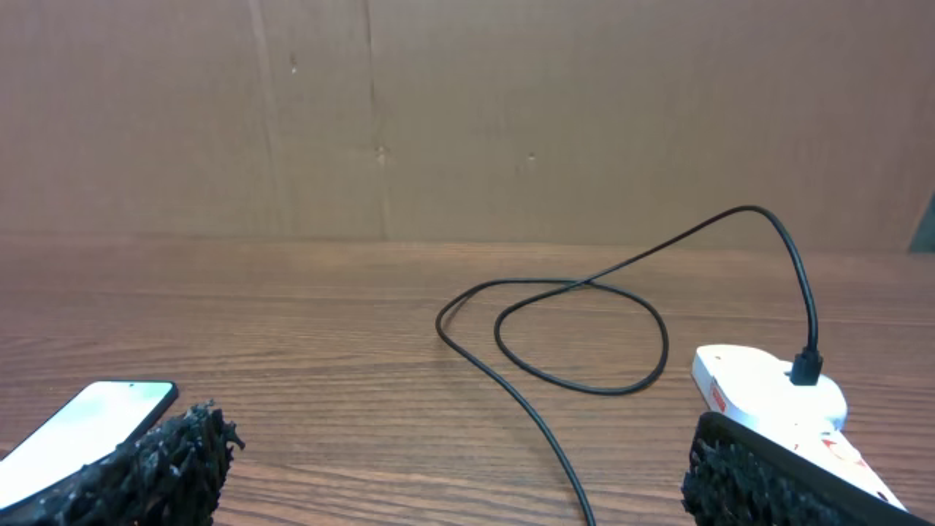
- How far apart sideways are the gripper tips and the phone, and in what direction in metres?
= left: 0.262
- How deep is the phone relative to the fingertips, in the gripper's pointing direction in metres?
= 0.199
